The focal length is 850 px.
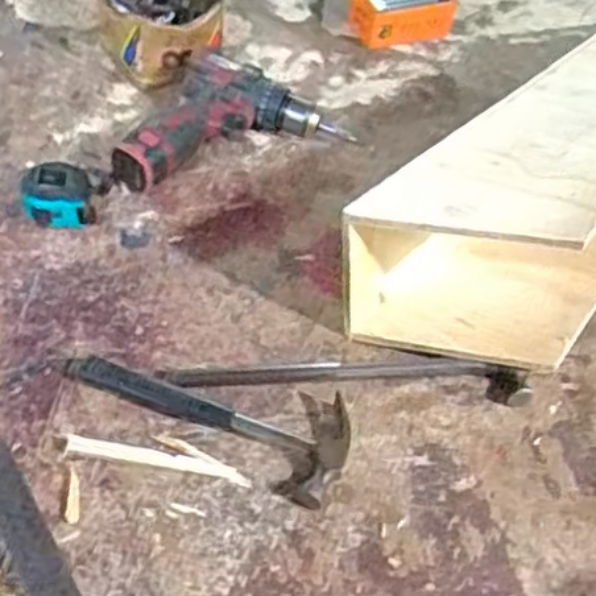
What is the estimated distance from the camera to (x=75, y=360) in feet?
2.299

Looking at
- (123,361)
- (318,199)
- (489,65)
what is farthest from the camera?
(489,65)

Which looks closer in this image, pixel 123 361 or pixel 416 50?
pixel 123 361

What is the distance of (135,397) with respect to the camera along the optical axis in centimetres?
68.2

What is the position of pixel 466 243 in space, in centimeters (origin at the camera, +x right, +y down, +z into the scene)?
(15.8, -5.1, 80.0)

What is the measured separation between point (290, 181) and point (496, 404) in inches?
12.50

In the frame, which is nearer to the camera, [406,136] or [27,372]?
[27,372]

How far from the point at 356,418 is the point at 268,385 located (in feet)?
0.255

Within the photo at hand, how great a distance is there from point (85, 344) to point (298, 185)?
27.8cm

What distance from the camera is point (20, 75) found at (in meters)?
0.952

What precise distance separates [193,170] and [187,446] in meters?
0.324

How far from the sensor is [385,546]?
614mm

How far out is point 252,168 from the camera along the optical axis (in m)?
0.876

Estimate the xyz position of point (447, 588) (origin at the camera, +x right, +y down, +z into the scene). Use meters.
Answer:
(0.108, 0.209, 0.595)

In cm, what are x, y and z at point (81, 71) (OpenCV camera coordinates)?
(-24.3, -25.2, 96.9)

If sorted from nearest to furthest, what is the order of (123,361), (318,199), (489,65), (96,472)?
(96,472) < (123,361) < (318,199) < (489,65)

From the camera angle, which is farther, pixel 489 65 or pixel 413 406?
pixel 489 65

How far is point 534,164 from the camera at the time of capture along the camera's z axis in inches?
26.33

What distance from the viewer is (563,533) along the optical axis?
0.626m

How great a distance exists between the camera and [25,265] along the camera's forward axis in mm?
770

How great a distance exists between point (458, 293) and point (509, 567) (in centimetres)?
25.1

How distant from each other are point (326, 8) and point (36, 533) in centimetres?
77.7

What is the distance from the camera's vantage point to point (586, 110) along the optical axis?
2.353 ft
